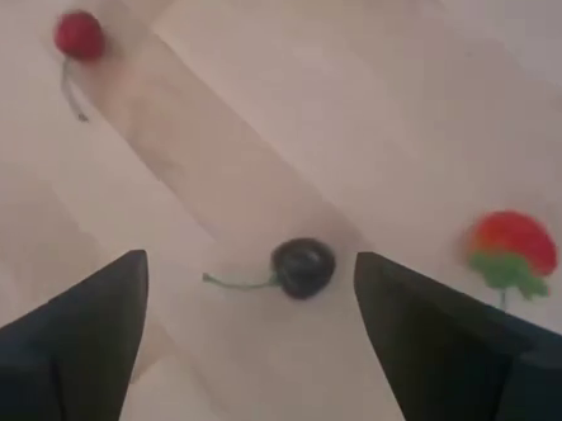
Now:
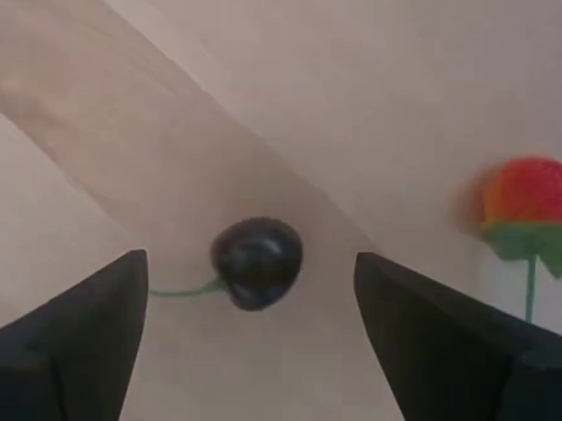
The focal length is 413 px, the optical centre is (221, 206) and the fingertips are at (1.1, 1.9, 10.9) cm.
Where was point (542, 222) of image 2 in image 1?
[514, 257]
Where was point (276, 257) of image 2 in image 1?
[316, 263]
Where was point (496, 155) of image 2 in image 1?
[484, 210]
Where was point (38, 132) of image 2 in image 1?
[162, 172]
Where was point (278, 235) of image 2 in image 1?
[318, 249]
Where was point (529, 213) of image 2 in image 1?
[505, 251]
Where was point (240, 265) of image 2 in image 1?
[291, 268]
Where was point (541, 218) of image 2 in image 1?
[513, 254]
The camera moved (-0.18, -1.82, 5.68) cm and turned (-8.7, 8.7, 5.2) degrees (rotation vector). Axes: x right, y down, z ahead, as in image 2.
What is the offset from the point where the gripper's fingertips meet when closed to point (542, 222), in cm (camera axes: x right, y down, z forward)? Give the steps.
Same point in image 1: (514, 257)
Lens distortion: small
Without the rotation = (514, 257) rotated by (8.7, -8.7, -5.2) degrees = (428, 171)
Parallax in x = 428 - 542 = -114 px
Pixels from centre = 428 - 221 = 207 px
Depth = (focal length * move right - pixels from centre * move ahead) / parallax = (413 * (-0.18) - 207 * 5.68) / (-114) = (-74.34 - 1175.76) / (-114) = -1250.1 / (-114) = 11.0 cm
Right of the camera ≈ 8.7 cm
Down from the camera ≈ 0.4 cm
Offset = (right, down, depth) - fingertips = (8.7, 0.4, 11.0) - (1.1, 1.9, 10.9) = (7.6, -1.5, 0.1) cm
Is that point where the fingertips would close? no
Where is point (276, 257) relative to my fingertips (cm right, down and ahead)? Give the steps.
Same point in image 1: (316, 263)
Lens distortion: small
Without the rotation = (316, 263) rotated by (8.7, -8.7, -5.2) degrees = (253, 194)
Parallax in y = 194 - 257 = -63 px
Pixels from centre = 194 - 206 = -12 px
Depth = (focal length * move down - pixels from centre * move ahead) / parallax = (413 * (-1.82) - (-12) * 5.68) / (-63) = (-751.66 - (-68.16)) / (-63) = -683.5 / (-63) = 10.8 cm
Right of the camera = (x - centre x) * depth / focal length = (276 - 221) * 10.8 / 413 = 1.4 cm
Down from the camera = (y - centre y) * depth / focal length = (257 - 206) * 10.8 / 413 = 1.3 cm
Offset = (right, down, depth) - fingertips = (1.4, 1.3, 10.8) - (1.1, 1.9, 10.9) = (0.3, -0.6, -0.1) cm
Is that point where the fingertips would close? yes
